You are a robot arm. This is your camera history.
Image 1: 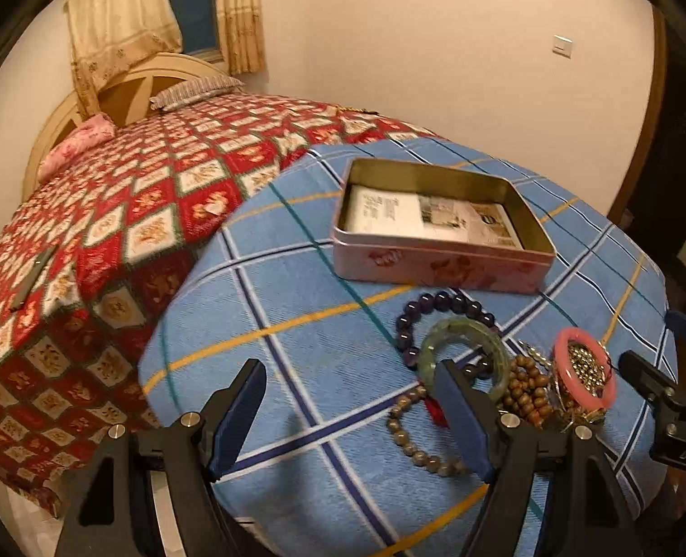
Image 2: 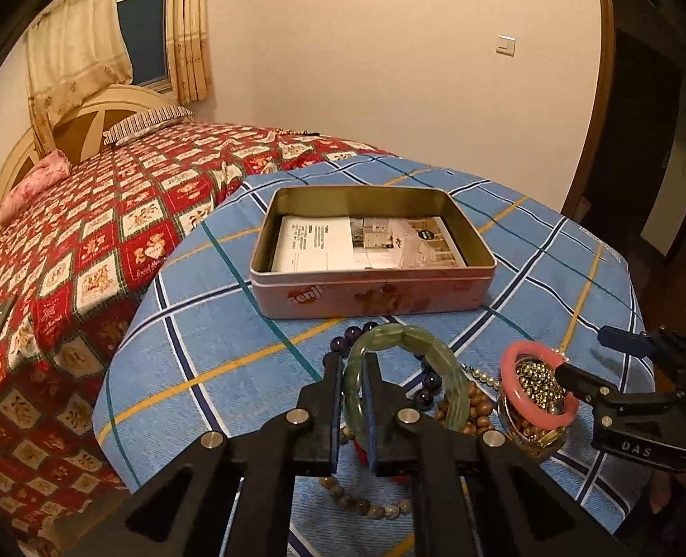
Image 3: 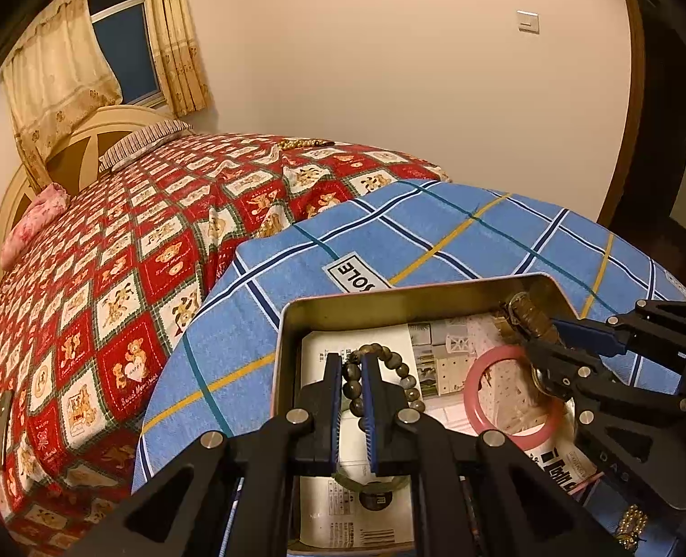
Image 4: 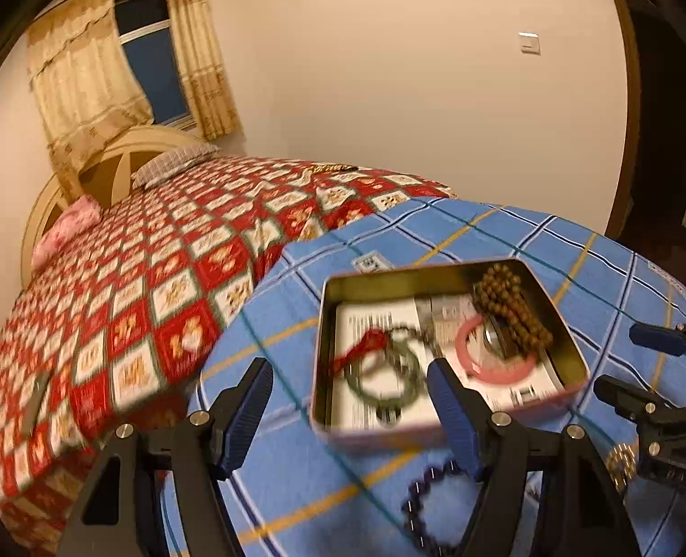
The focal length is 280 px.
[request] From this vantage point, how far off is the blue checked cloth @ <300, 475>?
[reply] 0.155 m
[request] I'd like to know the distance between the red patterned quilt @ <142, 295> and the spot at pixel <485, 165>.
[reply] 1.385 m
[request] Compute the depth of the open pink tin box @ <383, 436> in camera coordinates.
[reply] 0.145 m
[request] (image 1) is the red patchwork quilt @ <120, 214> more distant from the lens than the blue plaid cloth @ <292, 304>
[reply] yes
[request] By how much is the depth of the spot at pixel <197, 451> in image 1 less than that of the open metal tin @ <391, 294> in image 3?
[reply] 0.116 m
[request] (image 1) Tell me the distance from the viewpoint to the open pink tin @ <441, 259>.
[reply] 0.204 m
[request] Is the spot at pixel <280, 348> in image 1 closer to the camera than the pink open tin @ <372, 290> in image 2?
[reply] yes
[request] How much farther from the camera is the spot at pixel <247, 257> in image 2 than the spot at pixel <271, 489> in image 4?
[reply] 0.124 m
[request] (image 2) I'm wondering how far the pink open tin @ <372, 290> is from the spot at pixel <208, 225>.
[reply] 0.227 m
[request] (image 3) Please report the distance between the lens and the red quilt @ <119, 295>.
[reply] 0.271 m
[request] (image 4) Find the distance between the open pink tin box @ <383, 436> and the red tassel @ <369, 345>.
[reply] 0.077 m
